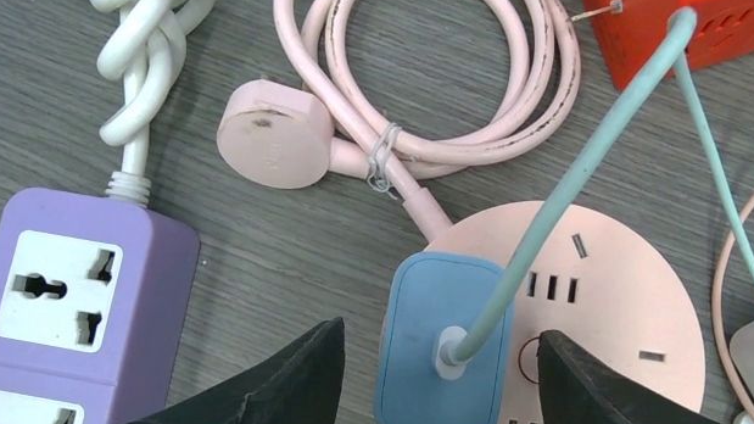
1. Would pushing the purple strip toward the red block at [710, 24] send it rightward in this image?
Yes
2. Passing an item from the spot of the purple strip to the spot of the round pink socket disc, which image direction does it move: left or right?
Right
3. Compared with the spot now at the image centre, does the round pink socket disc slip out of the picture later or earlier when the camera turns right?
Later
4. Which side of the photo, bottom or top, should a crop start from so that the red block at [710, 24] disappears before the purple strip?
Top
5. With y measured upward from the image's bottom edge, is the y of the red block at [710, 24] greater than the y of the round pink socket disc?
Yes
